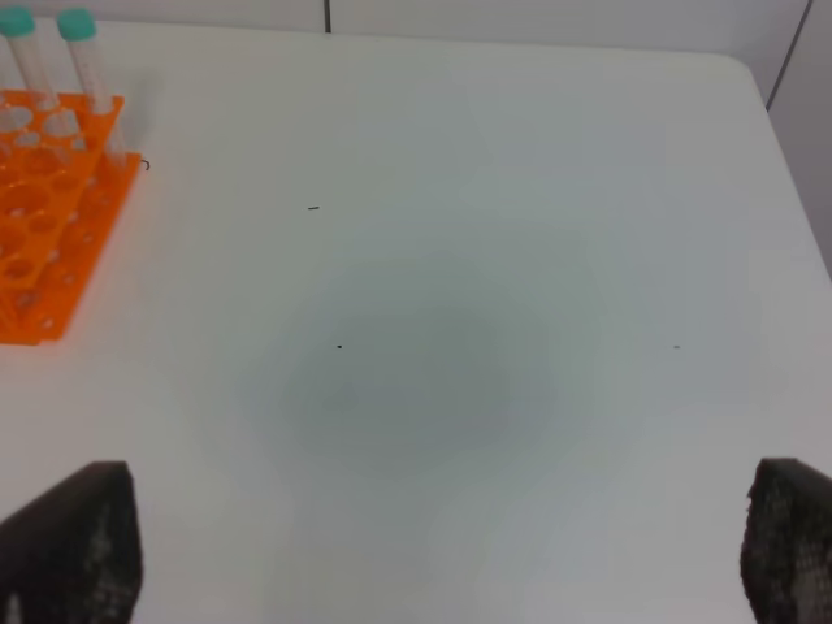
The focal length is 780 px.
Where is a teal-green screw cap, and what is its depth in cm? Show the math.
Location: (76, 25)
Edges: (59, 28), (94, 21)
Size in pixels = sqrt((94 - 59)**2 + (28 - 21)**2) = 36 px
True size ~ 2.1 cm
Depth = focal length * true size / size in pixels = 780 * 2.1 / 36 = 45.5 cm
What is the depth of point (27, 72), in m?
0.477
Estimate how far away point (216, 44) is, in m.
0.692
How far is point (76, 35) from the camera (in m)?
0.483
